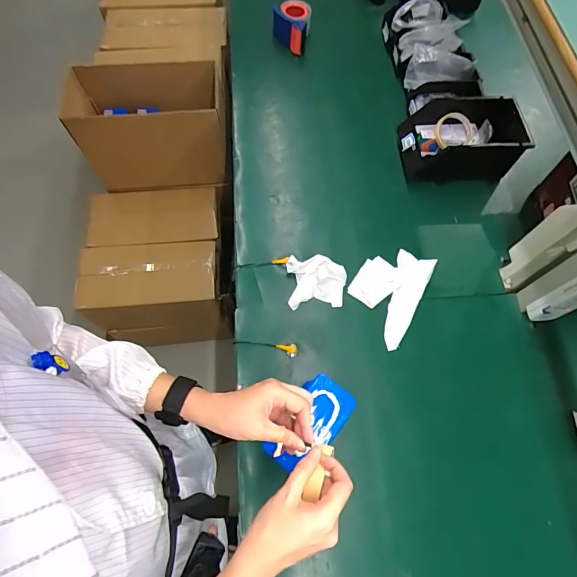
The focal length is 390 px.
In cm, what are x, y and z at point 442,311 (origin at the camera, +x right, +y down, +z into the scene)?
(32.0, 4.7, 82.0)

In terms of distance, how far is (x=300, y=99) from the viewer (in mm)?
1195

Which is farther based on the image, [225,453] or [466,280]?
[225,453]

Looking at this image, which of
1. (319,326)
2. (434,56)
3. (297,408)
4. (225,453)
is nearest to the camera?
(297,408)

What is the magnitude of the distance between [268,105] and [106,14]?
1.030 metres

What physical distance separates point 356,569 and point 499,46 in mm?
1427

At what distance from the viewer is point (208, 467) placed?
59.2 cm

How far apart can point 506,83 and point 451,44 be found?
0.235 meters

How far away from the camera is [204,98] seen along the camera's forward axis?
1213 mm

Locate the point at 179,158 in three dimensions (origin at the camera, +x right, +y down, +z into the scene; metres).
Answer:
(-0.356, -0.423, 1.282)

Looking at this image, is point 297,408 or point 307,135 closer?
point 297,408

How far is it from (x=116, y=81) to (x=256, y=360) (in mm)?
1049

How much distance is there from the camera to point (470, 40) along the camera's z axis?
1272mm

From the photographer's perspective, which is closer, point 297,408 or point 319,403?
point 297,408

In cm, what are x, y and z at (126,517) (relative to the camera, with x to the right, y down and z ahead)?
(-13.5, 19.0, 32.7)

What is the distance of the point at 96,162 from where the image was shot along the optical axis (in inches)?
51.19

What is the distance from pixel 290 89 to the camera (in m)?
1.202

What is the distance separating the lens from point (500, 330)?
2.668ft

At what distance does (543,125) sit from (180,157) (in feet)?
3.561

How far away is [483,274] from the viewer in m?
0.865

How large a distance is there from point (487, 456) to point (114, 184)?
1357 mm

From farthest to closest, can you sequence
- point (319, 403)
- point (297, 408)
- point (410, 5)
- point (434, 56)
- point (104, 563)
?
point (410, 5) → point (434, 56) → point (319, 403) → point (297, 408) → point (104, 563)

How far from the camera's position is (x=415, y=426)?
74.0 centimetres
